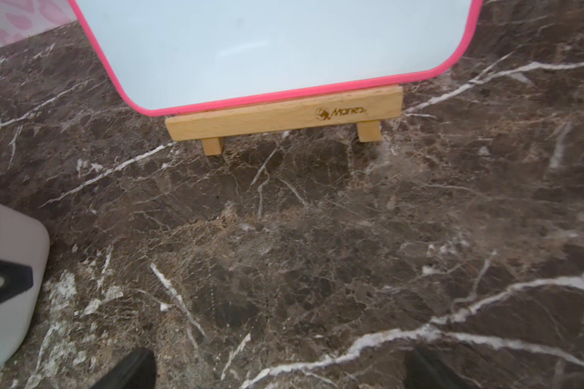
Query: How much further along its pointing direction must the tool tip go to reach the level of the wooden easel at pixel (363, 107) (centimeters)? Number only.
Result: 14.3
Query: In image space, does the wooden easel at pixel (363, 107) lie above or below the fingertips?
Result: above
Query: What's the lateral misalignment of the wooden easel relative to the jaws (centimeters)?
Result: 6.3 to the right
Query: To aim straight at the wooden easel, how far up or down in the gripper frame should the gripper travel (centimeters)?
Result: 6.6 up
